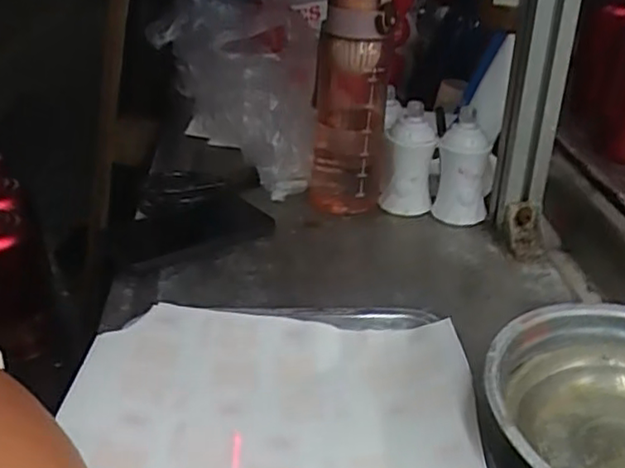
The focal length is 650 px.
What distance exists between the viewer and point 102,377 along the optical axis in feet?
1.484

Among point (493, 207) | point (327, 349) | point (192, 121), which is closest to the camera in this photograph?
point (327, 349)

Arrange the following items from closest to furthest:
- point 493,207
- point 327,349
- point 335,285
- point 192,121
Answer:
1. point 327,349
2. point 335,285
3. point 493,207
4. point 192,121

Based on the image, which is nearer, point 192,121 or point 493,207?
point 493,207

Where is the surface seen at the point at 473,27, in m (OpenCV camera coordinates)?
(0.250, -0.319, 0.997)

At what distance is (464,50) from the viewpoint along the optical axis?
1014mm

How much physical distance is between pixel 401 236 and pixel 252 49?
30.7 centimetres

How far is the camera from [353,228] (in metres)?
0.686

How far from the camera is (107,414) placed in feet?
1.396

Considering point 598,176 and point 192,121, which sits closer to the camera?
point 598,176

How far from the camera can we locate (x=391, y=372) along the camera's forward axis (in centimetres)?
48.5

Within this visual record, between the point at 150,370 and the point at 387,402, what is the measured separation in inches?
6.73

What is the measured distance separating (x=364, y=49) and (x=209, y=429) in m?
0.398

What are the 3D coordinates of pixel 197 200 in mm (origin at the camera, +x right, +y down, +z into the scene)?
(-124, -36, 706)

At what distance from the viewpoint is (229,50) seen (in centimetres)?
81.0

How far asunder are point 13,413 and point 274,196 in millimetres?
474

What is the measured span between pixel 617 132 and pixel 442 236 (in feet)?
0.988

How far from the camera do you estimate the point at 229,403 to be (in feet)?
1.517

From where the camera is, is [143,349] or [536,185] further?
[536,185]

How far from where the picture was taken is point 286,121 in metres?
0.725

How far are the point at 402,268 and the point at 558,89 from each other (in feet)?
0.733

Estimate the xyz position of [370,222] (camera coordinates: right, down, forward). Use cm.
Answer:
(6.4, -1.3, 71.5)

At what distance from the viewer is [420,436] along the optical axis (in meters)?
0.435
